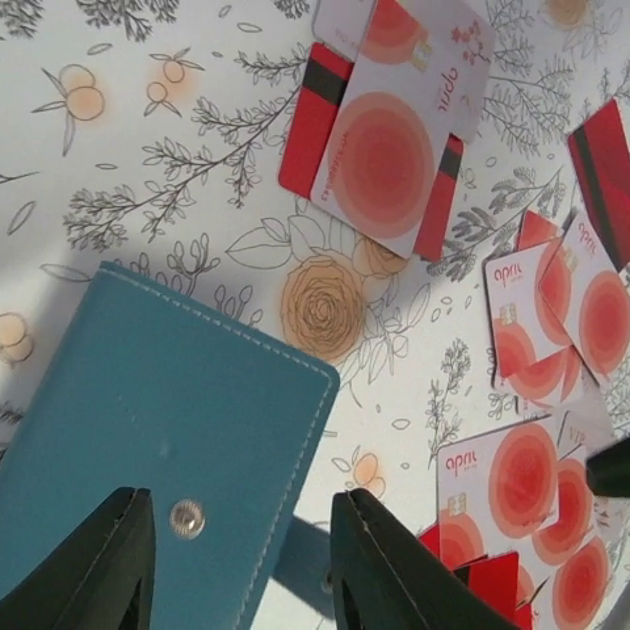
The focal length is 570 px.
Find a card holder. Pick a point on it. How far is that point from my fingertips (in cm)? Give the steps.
Where the fingertips would meet: at (245, 519), depth ≈ 9.5 cm
Card holder: at (163, 420), depth ≈ 14.7 cm
Forward = object depth − fingertip depth = 14.7 − 9.5 = 5.2 cm
Right of the fingertips ≈ -2.0 cm
Down from the fingertips ≈ -0.7 cm
Total distance = √(forward² + right² + down²) = √(5.2² + (-2.0)² + (-0.7)²) = 5.6 cm
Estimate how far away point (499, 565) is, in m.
0.262
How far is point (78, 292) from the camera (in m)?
0.158
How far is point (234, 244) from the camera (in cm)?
18.4
